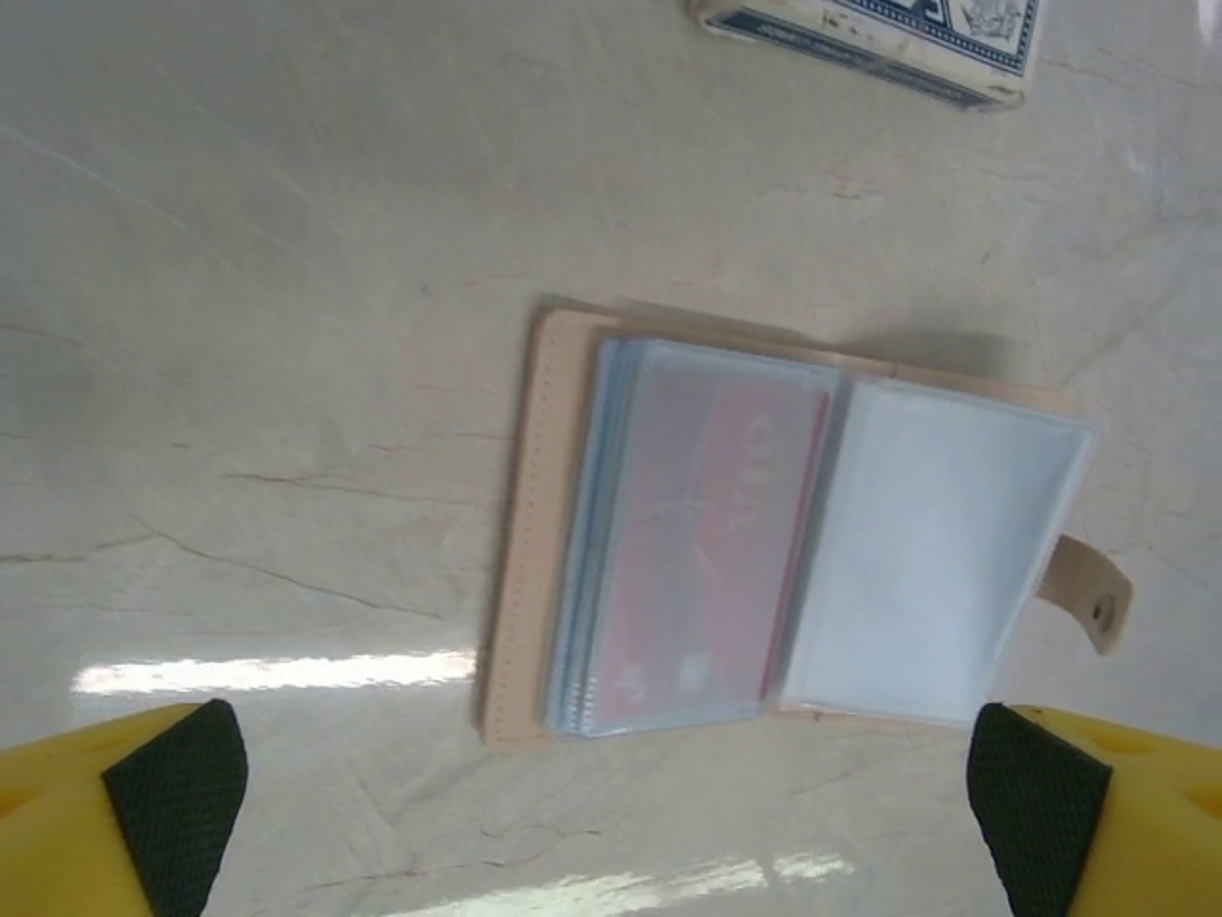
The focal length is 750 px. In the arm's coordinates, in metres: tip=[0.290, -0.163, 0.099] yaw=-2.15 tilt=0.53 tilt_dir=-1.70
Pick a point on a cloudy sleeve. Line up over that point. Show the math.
Cloudy sleeve: pixel (936, 554)
Where the gripper would land: (429, 548)
Gap right in the picture ≈ 0.140 m
Gap up in the picture ≈ -0.020 m
Picture right, in the arm's axes = (cos(yaw), sin(yaw)) = (cos(-2.15), sin(-2.15)) = (-0.547, -0.837)
Picture up, in the arm's axes = (-sin(yaw), cos(yaw)) = (0.837, -0.547)
Move = gap right * picture right + gap up * picture up = 0.140 * (-0.547, -0.837) + (-0.020) * (0.837, -0.547) = (-0.093, -0.106) m
Goal = tip + move = (0.290, -0.163) + (-0.093, -0.106) = (0.197, -0.269) m
Length of the move = sqrt((-0.093)^2 + (-0.106)^2) = 0.141 m
Lined up before the move (within 0.02 m)? 0.141 >= 0.02, so no
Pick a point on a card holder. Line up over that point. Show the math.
Card holder: pixel (764, 545)
Where the gripper would land: (429, 548)
Gap right in the picture ≈ 0.082 m
Gap up in the picture ≈ -0.008 m
Picture right, in the arm's axes = (cos(yaw), sin(yaw)) = (cos(-2.15), sin(-2.15)) = (-0.547, -0.837)
Picture up, in the arm's axes = (-sin(yaw), cos(yaw)) = (0.837, -0.547)
Move = gap right * picture right + gap up * picture up = 0.082 * (-0.547, -0.837) + (-0.008) * (0.837, -0.547) = (-0.052, -0.064) m
Goal = tip + move = (0.290, -0.163) + (-0.052, -0.064) = (0.238, -0.227) m
Length of the move = sqrt((-0.052)^2 + (-0.064)^2) = 0.082 m
Lined up before the move (within 0.02 m)? 0.082 >= 0.02, so no
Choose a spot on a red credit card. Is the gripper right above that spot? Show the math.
Red credit card: pixel (716, 537)
Where the gripper would land: (429, 548)
Gap right in the picture ≈ 0.068 m
Gap up in the picture ≈ -0.005 m
Picture right, in the arm's axes = (cos(yaw), sin(yaw)) = (cos(-2.15), sin(-2.15)) = (-0.547, -0.837)
Picture up, in the arm's axes = (-sin(yaw), cos(yaw)) = (0.837, -0.547)
Move = gap right * picture right + gap up * picture up = 0.068 * (-0.547, -0.837) + (-0.005) * (0.837, -0.547) = (-0.041, -0.054) m
Goal = tip + move = (0.290, -0.163) + (-0.041, -0.054) = (0.249, -0.217) m
Length of the move = sqrt((-0.041)^2 + (-0.054)^2) = 0.068 m
Lined up (within 0.02 m)? 0.068 >= 0.02, so no
